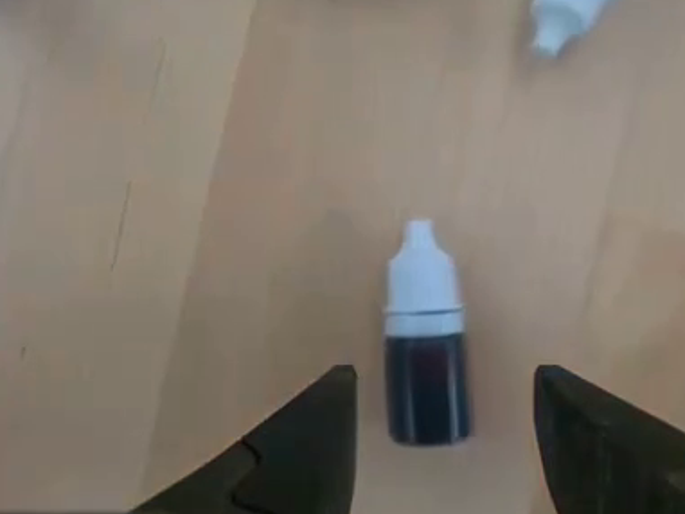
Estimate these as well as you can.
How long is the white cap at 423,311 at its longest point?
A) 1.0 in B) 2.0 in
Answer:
A
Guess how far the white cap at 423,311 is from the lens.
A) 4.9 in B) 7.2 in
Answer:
A
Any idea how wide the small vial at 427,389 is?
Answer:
0.6 in
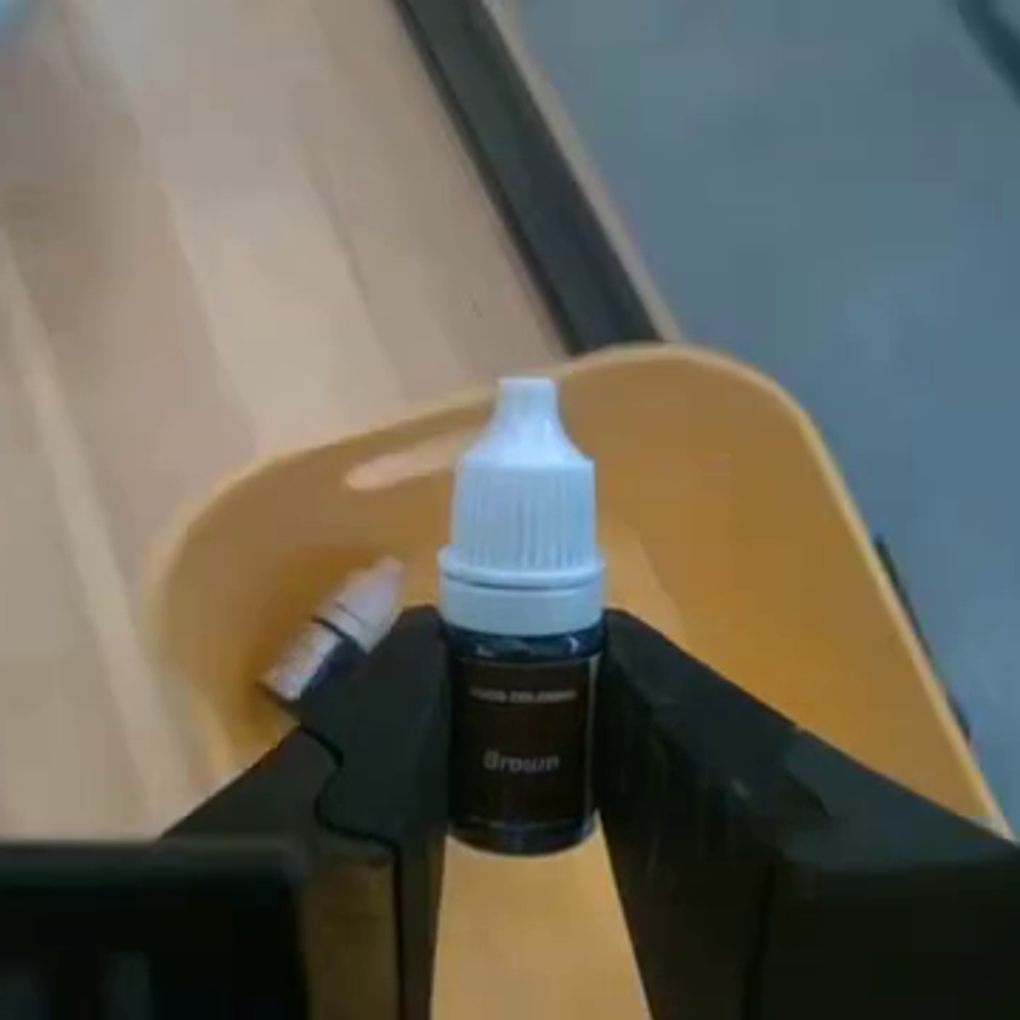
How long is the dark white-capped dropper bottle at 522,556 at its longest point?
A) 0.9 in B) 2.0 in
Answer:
B
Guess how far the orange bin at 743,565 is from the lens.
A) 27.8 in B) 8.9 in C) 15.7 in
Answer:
B
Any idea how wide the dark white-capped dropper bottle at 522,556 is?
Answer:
0.6 in
